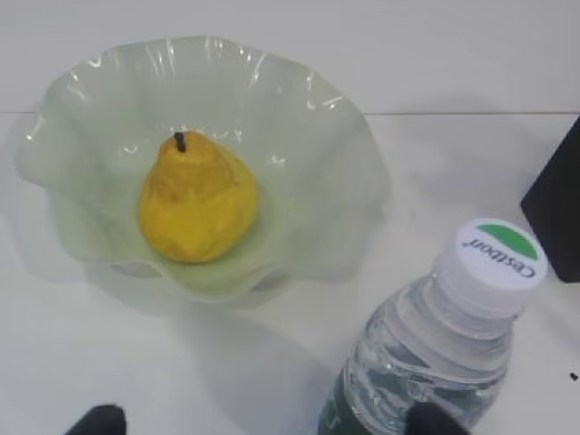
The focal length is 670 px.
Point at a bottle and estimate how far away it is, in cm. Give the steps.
Location: (436, 344)
Endpoints: (365, 330), (492, 400)
Apparent size = √((492 - 365)² + (400 - 330)²) = 145 px
Real size ≈ 5.5 cm
Depth = focal length · real size / apparent size = 670 · 5.5 / 145 = 25.4 cm
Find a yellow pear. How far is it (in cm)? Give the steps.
Location: (199, 198)
Endpoints: (171, 258), (226, 148)
Apparent size = √((226 - 171)² + (258 - 148)²) = 123 px
Real size ≈ 7.1 cm
Depth = focal length · real size / apparent size = 670 · 7.1 / 123 = 38.7 cm
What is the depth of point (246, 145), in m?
0.472
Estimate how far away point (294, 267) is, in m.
0.403
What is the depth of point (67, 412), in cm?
35.0
